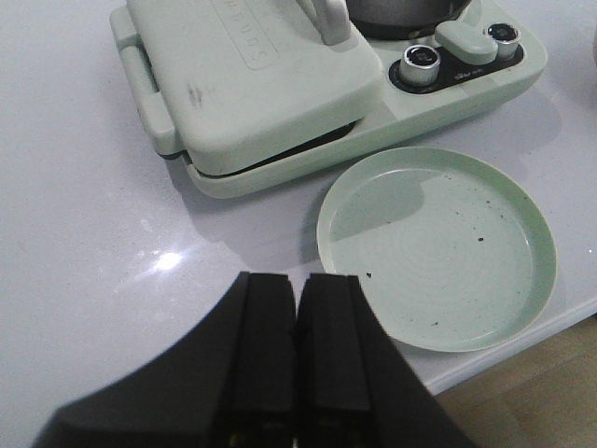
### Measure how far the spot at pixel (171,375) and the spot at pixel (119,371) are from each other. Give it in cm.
29.7

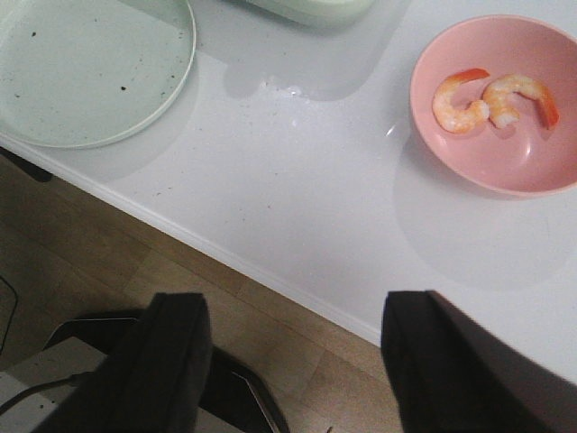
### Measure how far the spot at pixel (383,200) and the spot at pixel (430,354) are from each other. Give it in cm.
25.3

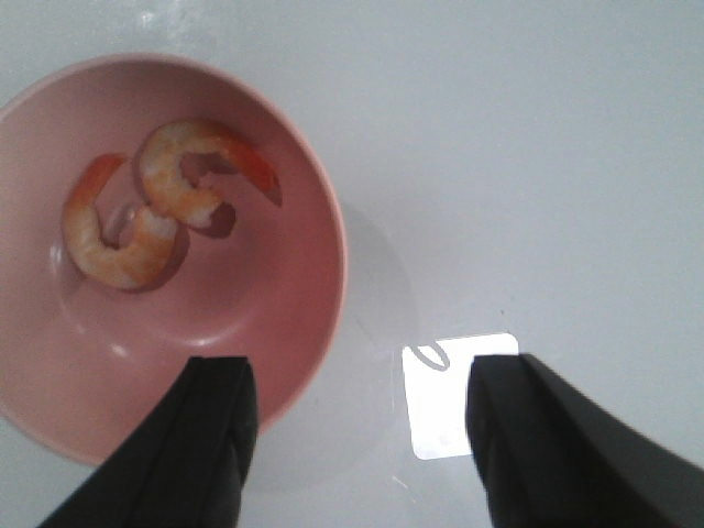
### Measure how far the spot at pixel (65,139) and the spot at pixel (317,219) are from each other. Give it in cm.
9.9

